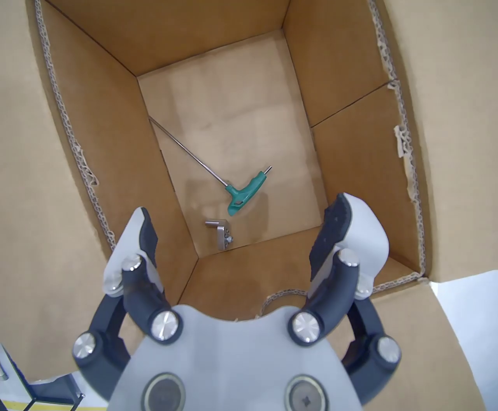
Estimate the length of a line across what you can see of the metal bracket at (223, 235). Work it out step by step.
Real size ~ 4.2 cm
Opposite edges: (215, 220), (228, 245)
Size in the image = sqrt((228 - 215)**2 + (245 - 220)**2) = 28 px
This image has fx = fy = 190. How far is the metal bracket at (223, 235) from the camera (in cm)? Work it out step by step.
Depth = focal length * real size / size in the image = 190 * 4.2 / 28 = 28.5 cm
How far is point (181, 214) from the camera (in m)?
0.280
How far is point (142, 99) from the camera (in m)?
0.260
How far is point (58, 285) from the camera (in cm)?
13.1
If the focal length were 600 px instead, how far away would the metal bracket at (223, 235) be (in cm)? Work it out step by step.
Depth = focal length * real size / size in the image = 600 * 4.2 / 28 = 90.0 cm
